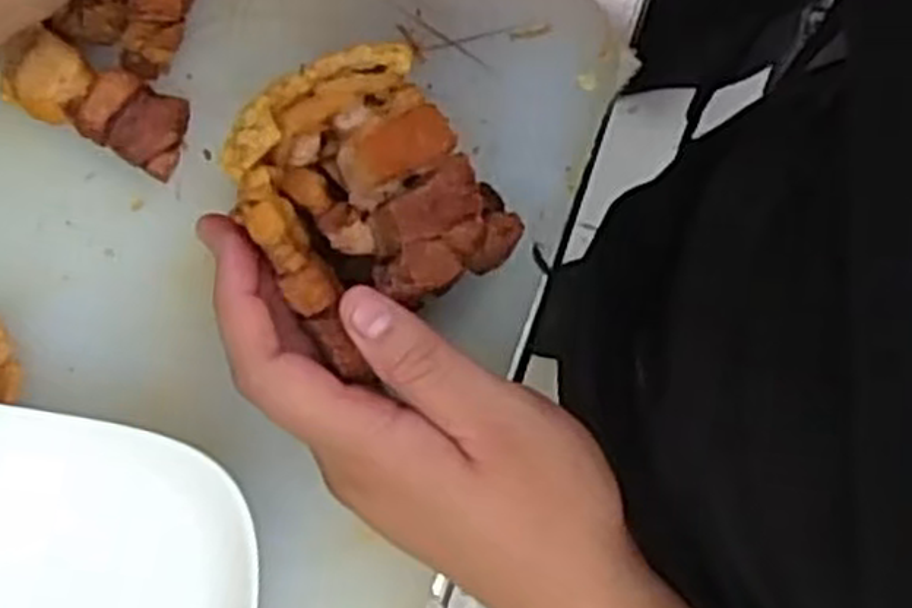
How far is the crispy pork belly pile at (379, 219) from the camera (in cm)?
31.6
